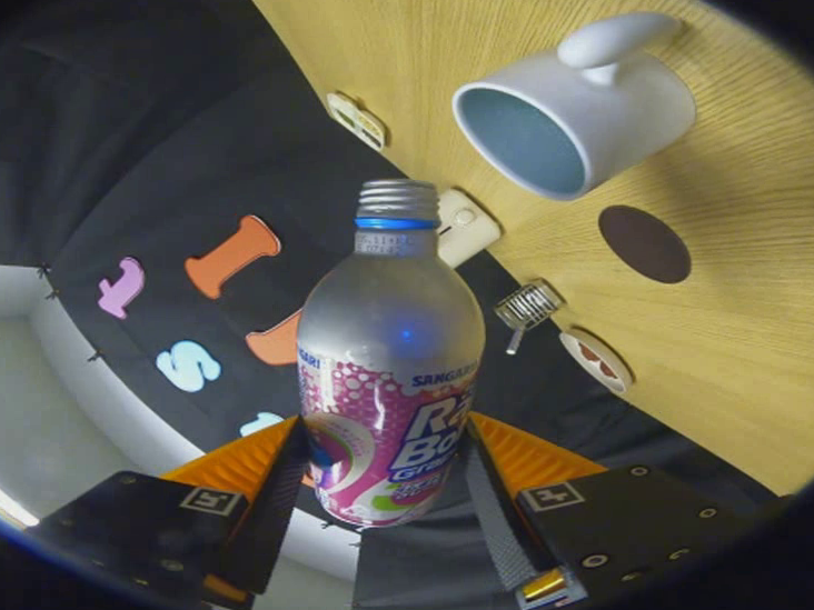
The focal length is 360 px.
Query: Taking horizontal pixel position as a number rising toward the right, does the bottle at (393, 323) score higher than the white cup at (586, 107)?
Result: no
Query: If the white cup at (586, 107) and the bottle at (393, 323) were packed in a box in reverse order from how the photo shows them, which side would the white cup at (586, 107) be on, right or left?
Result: left
